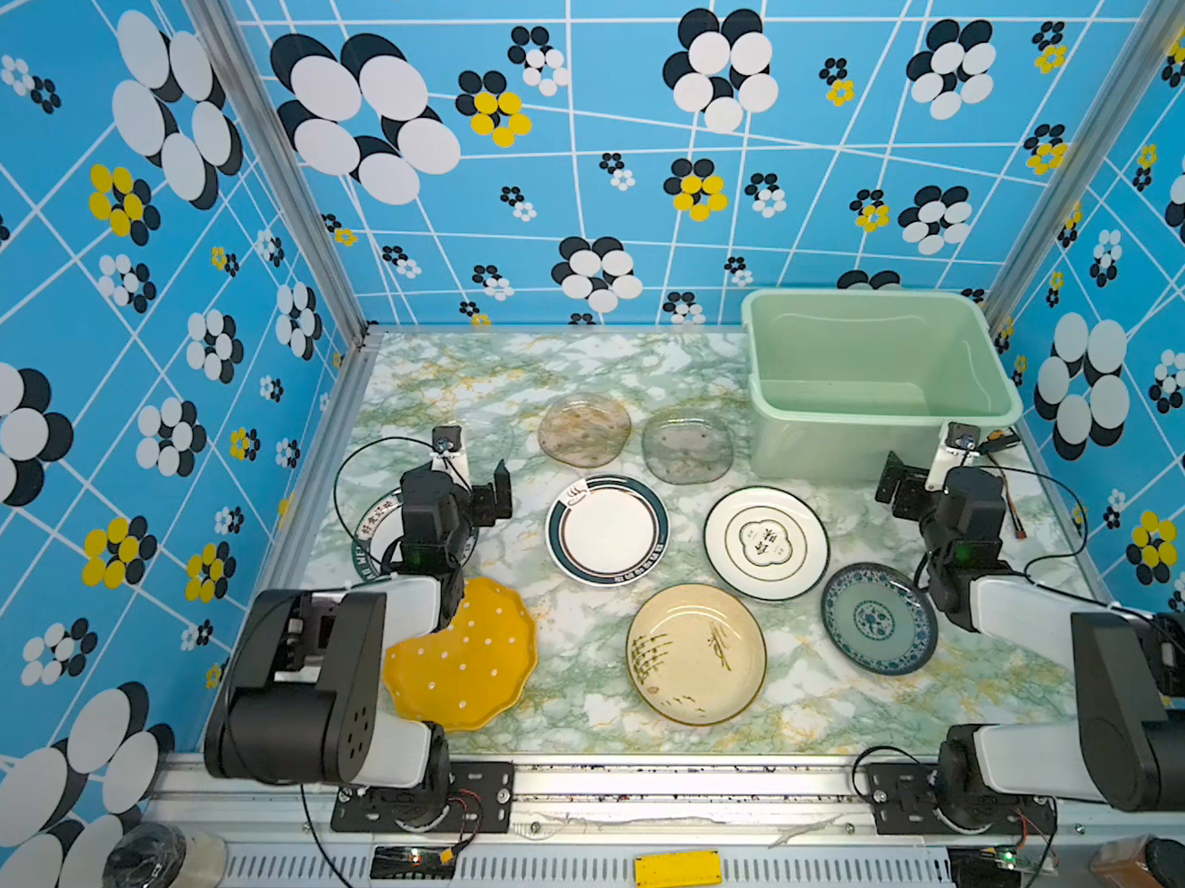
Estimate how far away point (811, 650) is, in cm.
86.1
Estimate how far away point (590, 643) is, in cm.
86.6
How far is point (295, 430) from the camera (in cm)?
109.8
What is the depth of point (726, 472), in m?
1.016
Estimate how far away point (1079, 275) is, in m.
1.019
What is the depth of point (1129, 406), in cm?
91.5
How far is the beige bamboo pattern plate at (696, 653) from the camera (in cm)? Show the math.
Edge pixels: (626, 653), (767, 653)
True span ≈ 17.9 cm
Apparent span = 767 − 626 = 141 px
Focal length ≈ 660 px
Distance = focal length × true span ÷ apparent span = 660 × 17.9 ÷ 141 = 83.8 cm
